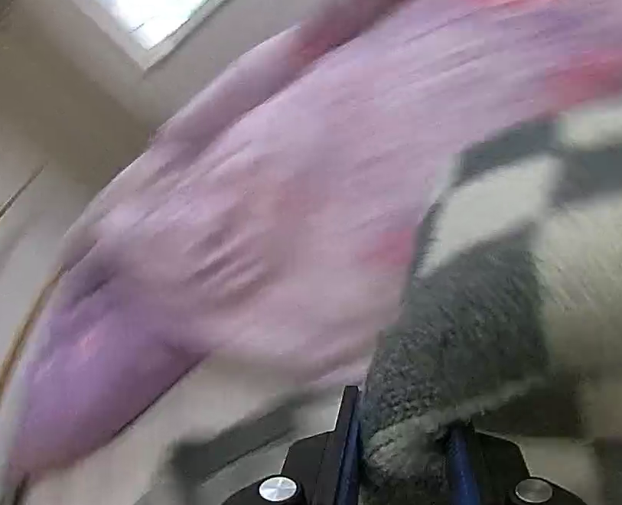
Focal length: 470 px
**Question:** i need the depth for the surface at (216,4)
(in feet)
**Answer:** 8.4 ft

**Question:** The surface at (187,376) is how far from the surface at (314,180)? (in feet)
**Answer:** 1.1 ft

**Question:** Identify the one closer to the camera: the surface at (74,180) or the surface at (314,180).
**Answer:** The surface at (314,180)

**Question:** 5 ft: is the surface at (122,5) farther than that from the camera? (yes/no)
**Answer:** Yes

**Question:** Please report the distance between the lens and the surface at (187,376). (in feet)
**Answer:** 2.1 ft

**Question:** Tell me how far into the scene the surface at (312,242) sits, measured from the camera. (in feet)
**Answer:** 1.6 ft

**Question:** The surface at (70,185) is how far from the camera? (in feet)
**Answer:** 10.1 ft

